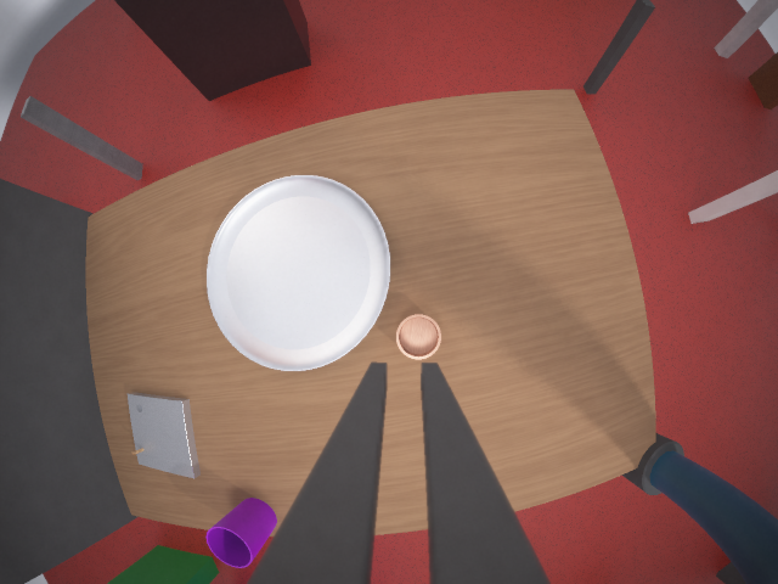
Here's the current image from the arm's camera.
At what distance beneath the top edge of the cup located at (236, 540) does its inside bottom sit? Approx. 9.2 centimetres
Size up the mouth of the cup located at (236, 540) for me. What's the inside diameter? Approx. 6.3 centimetres
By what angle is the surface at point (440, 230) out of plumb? Approx. 90°
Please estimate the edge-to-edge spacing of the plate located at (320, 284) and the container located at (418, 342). Approx. 2.7 centimetres
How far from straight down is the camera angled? Approx. 7°
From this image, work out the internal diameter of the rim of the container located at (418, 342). Approx. 4.5 centimetres
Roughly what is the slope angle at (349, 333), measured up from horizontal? Approx. 19°
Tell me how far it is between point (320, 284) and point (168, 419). Approx. 31.5 centimetres
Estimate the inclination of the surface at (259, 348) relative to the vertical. Approx. 71°
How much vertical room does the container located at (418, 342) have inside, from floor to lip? Approx. 3.0 centimetres
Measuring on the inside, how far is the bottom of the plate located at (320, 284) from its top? Approx. 1.4 centimetres
